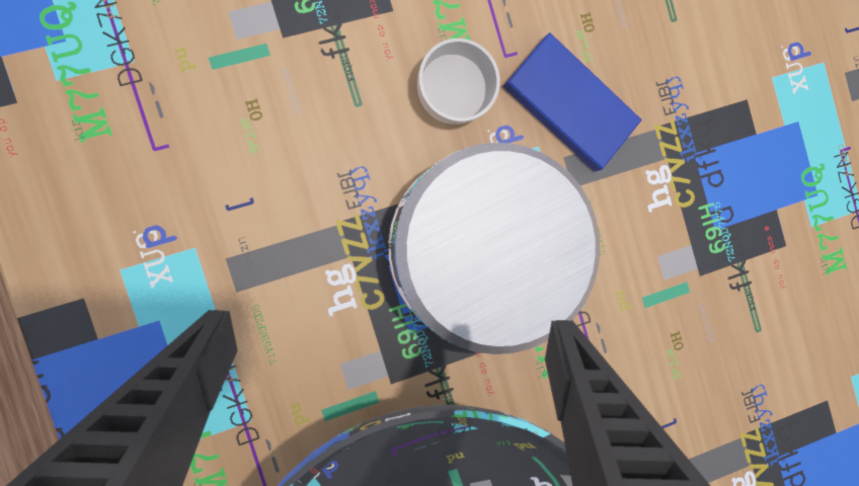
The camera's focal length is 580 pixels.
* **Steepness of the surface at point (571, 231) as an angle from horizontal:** 0°
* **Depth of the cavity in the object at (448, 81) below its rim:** 13 millimetres
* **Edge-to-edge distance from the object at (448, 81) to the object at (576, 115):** 7 millimetres
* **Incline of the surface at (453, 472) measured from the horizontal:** 32°
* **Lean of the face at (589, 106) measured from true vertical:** 90°
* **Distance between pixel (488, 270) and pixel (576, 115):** 87 millimetres
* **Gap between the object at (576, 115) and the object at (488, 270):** 19 millimetres
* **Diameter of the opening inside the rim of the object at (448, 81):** 32 millimetres
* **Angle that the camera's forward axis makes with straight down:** 10°
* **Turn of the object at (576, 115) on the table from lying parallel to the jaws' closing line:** 38°
